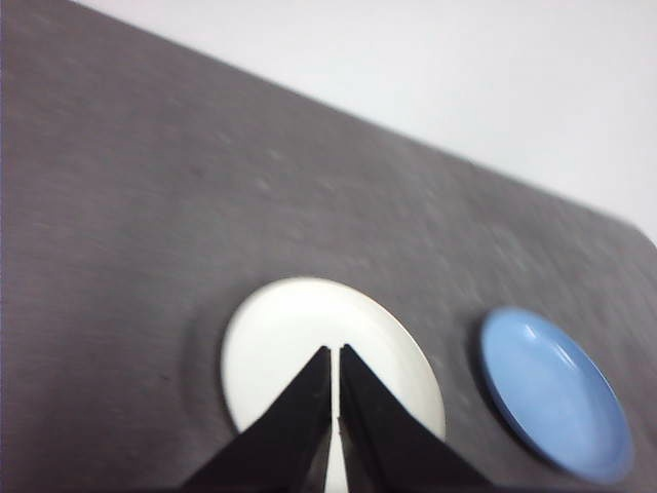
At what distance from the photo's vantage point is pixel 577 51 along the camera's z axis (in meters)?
0.773

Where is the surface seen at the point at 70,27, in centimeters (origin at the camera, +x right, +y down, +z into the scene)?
(-32.4, -26.8, 56.9)

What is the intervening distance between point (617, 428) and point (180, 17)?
74.7 centimetres

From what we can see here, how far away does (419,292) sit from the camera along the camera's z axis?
553mm

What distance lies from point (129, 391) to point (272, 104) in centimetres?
47.5

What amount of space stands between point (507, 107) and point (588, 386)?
495 millimetres

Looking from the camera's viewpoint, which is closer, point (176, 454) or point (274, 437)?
point (274, 437)

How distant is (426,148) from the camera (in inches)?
33.10

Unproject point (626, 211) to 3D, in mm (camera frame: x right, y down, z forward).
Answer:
(673, -84, 1086)

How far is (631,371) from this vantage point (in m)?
0.665

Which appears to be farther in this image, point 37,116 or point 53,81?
point 53,81

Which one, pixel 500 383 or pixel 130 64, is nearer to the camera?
pixel 500 383

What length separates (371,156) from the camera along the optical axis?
719mm

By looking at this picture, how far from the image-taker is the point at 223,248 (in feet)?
1.483

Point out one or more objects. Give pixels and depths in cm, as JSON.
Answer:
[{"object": "white plate", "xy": [299, 340], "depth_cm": 42.0}, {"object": "blue plate", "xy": [554, 394], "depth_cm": 53.5}]

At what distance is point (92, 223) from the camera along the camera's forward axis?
39.9 cm

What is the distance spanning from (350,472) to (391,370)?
0.346m

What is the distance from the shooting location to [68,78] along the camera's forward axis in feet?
1.660
